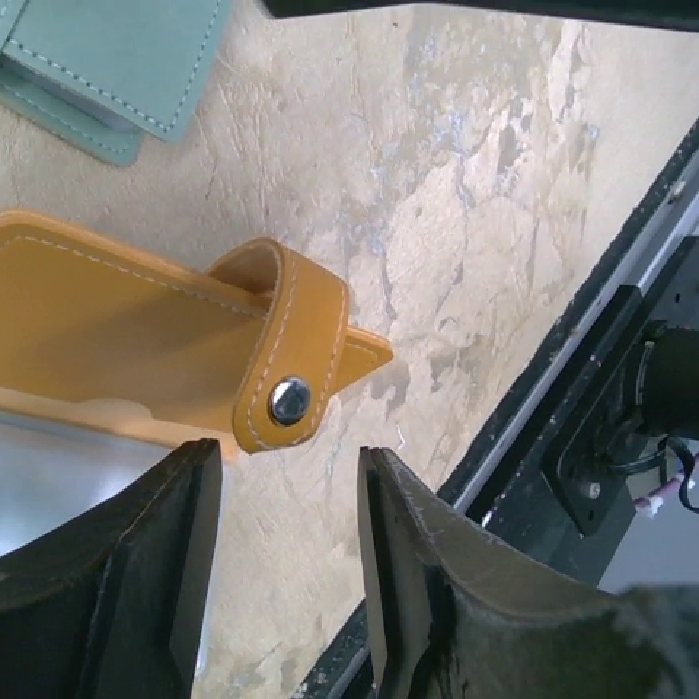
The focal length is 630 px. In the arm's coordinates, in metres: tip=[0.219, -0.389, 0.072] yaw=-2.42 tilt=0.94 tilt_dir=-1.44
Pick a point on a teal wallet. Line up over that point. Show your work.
Teal wallet: at (95, 64)
Where the gripper would land: (218, 429)
Gap right in the image ≈ -0.033 m
Gap up in the image ≈ 0.089 m
Image right, in the arm's axes = (cos(yaw), sin(yaw)) = (cos(-2.42), sin(-2.42)) = (-0.751, -0.661)
Image up, in the arm's axes = (-sin(yaw), cos(yaw)) = (0.661, -0.751)
Move = gap right × image right + gap up × image up = -0.033 × (-0.751, -0.661) + 0.089 × (0.661, -0.751) = (0.084, -0.045) m
New position = tip + move = (0.219, -0.389) + (0.084, -0.045) = (0.303, -0.434) m
Length of the move = √(0.084² + (-0.045)²) = 0.095 m
Lined up to begin with (within 0.02 m)? 0.095 ≥ 0.02, so no
